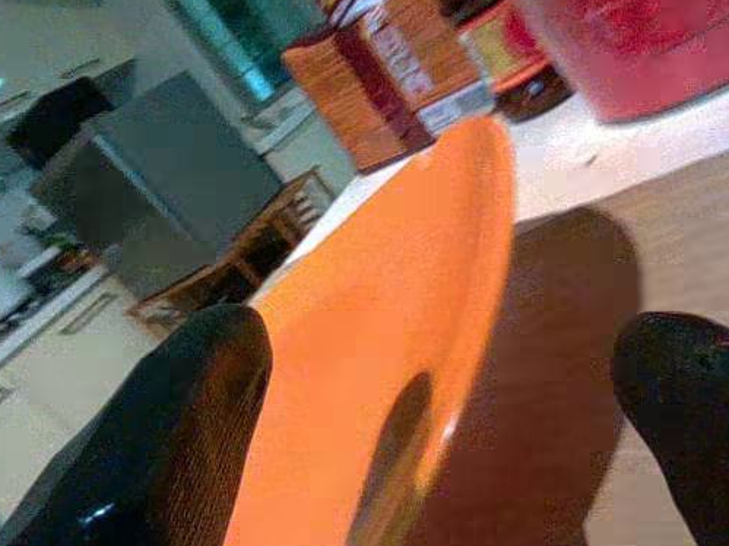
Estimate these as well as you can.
What's the depth of the point at (392, 118) in this frame? 475mm
Guess how far the point at (498, 292) is from the lens. 101mm
distance from camera to the point at (726, 307)? 138mm
Depth reading at the point at (623, 24)? 236mm
Please estimate how far the point at (573, 101) lies from the point at (392, 118). 163mm
Which sits in front relative to the camera, the point at (573, 101) or the point at (592, 34)? the point at (592, 34)
